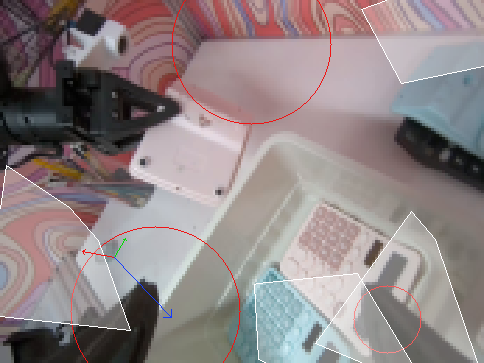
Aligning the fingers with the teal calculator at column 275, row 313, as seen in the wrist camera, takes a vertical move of 199mm down.
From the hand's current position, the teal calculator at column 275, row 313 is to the right.
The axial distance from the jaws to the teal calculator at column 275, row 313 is 118mm.
